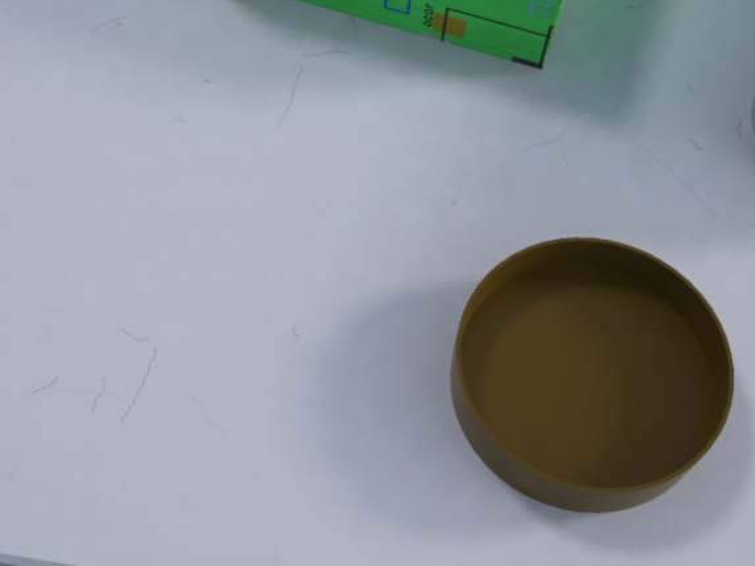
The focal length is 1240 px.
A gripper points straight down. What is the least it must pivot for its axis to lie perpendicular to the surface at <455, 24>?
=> 90°
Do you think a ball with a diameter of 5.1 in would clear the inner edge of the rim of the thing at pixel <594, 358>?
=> no
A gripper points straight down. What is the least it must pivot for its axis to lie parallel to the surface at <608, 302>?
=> 90°
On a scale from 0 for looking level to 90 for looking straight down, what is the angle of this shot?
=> 63°
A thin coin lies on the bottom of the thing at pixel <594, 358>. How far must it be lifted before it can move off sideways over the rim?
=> 0.5 in
